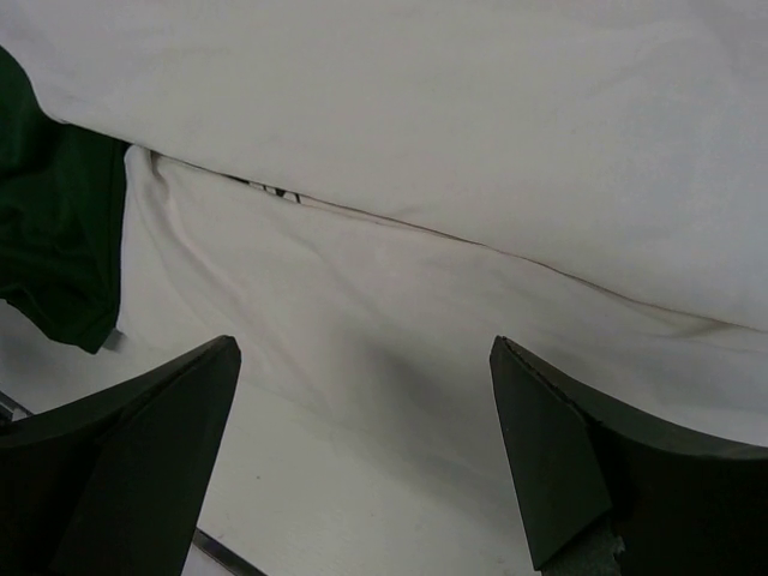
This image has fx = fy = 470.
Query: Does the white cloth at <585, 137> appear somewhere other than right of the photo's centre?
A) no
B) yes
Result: A
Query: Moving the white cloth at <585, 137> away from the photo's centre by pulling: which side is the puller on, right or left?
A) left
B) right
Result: B
